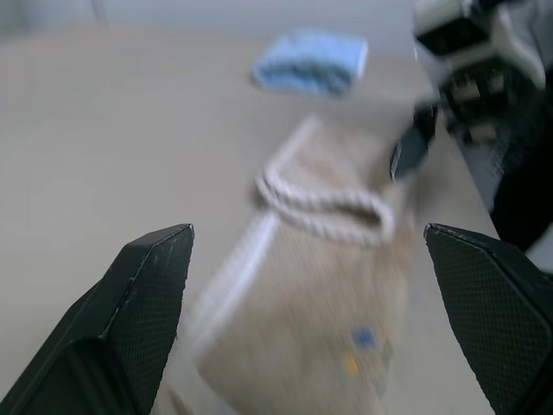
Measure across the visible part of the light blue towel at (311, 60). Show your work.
Actual span ≈ 14.4 cm
Opposite edges: (262, 56), (363, 66)
Span in the image = √((363 − 262)² + (66 − 56)²) = 101 px
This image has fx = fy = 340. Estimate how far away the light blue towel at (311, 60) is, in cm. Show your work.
Distance from the camera = focal length × actual span / span in the image = 340 × 14.4 / 101 = 48.5 cm
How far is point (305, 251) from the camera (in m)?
0.241
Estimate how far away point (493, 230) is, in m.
0.272
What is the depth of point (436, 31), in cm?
21.4
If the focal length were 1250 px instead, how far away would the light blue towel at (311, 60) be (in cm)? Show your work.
Distance from the camera = focal length × actual span / span in the image = 1250 × 14.4 / 101 = 178.2 cm
